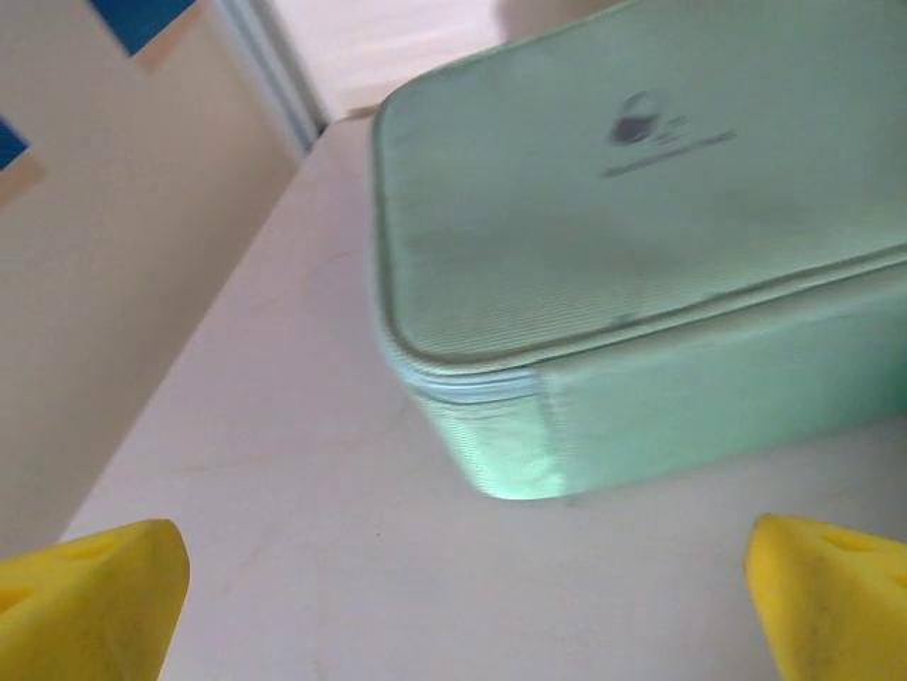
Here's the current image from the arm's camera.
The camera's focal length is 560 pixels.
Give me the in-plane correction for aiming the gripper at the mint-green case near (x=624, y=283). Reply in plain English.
Approximately 5.1 centimeters right and 0.9 centimeters up.
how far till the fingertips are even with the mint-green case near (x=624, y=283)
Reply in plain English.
The mint-green case near (x=624, y=283): 9.9 centimeters.
